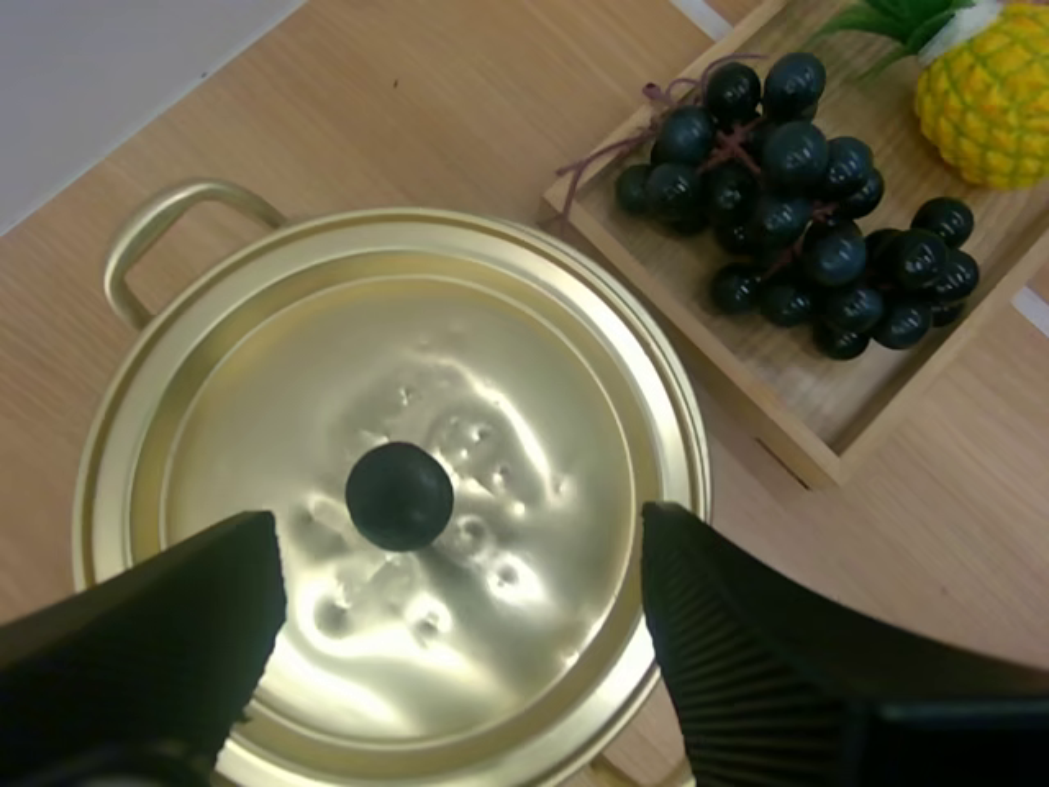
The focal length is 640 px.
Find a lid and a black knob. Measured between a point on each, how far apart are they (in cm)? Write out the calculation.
Lid: pixel (476, 651), depth ≈ 17.0 cm
Black knob: pixel (399, 487), depth ≈ 15.1 cm
Gap across the image ≈ 5.0 cm
Depth gap = 17.0 - 15.1 = 1.9 cm
Distance = √(gap across the image² + depth gap²) = √(5.0² + 1.9²) = 5.3 cm
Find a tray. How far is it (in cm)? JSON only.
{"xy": [817, 410], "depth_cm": 25.7}
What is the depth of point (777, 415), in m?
0.240
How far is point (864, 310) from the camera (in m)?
0.223
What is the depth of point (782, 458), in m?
0.258
